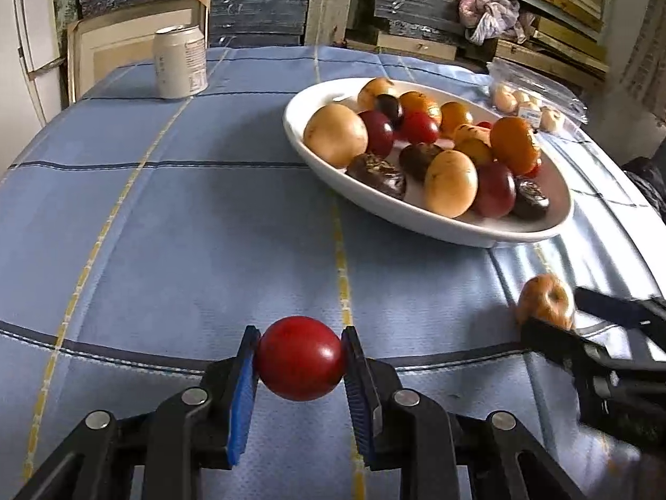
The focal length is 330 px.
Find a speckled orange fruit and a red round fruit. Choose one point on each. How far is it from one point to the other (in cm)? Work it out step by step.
Speckled orange fruit: at (513, 141), depth ≈ 19.1 cm
Red round fruit: at (298, 355), depth ≈ 9.9 cm
Offset across the image ≈ 19.2 cm
Depth offset = 19.1 - 9.9 = 9.2 cm
Straight-line distance = √(offset across the image² + depth offset²) = √(19.2² + 9.2²) = 21.3 cm
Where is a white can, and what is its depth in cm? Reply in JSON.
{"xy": [177, 45], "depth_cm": 29.2}
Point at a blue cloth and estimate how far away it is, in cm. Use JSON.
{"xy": [154, 225], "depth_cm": 20.0}
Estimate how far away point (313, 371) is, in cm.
9.9
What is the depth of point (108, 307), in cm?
15.7
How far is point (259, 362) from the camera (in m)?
0.10
